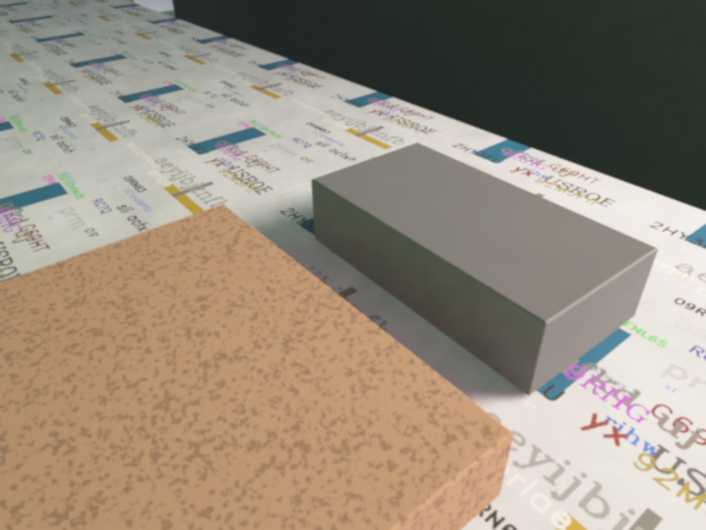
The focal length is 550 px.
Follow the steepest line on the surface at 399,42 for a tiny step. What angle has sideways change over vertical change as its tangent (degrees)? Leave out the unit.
0

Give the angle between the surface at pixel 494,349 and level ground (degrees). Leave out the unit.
90

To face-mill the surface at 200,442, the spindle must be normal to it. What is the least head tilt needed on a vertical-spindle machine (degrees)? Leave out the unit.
0

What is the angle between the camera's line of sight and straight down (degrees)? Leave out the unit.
55

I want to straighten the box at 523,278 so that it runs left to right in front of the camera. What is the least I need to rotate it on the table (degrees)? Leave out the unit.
52

